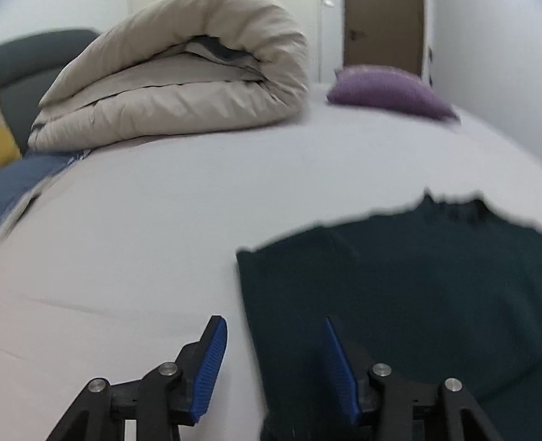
* **larger camera distance the point at 434,246 or the point at 65,243:** the point at 65,243
* **more distant: the point at 297,439 or the point at 358,295:** the point at 358,295
* **distance from camera to the point at 281,137:** 450mm
